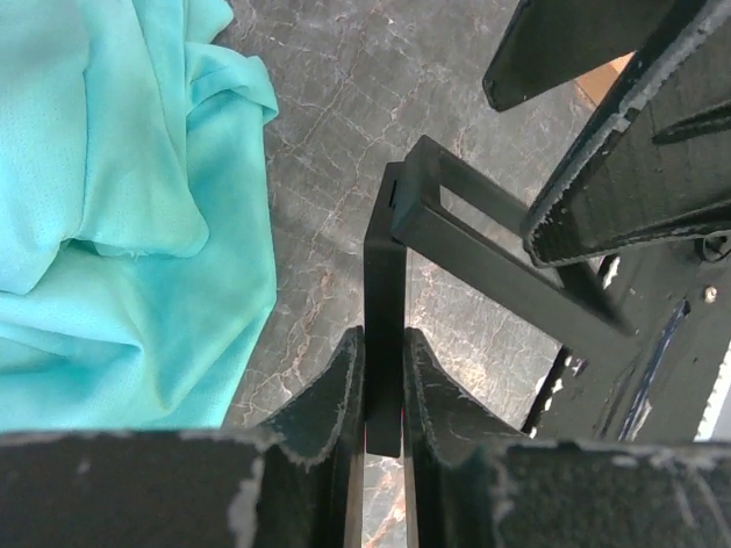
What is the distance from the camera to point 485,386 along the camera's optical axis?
0.279 metres

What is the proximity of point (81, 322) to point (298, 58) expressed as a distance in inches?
6.62

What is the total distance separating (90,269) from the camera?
7.66 inches

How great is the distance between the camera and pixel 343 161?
267 millimetres

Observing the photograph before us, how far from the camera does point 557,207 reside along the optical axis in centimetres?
9.9

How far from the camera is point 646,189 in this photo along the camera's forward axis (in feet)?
0.298

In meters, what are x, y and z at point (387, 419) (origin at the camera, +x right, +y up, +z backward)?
(0.006, -0.037, -0.126)

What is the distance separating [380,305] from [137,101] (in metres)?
0.139

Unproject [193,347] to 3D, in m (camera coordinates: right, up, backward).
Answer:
(-0.070, -0.030, -0.210)

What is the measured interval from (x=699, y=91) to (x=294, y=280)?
0.199 meters

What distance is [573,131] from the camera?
316mm

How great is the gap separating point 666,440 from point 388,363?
0.911 feet

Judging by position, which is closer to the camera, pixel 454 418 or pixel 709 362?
pixel 454 418

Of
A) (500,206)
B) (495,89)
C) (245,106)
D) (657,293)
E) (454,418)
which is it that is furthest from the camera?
(657,293)

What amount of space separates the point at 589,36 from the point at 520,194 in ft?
0.471

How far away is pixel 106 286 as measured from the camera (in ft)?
0.639

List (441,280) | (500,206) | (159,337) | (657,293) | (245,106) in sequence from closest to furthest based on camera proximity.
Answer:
(500,206)
(159,337)
(245,106)
(441,280)
(657,293)

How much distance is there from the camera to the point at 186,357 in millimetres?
207

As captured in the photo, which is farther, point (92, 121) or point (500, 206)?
point (92, 121)

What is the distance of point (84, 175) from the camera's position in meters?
0.179

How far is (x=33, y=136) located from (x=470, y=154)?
0.211 m

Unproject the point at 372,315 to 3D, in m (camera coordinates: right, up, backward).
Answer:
(0.002, -0.010, -0.120)

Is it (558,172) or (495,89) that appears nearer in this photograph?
(558,172)
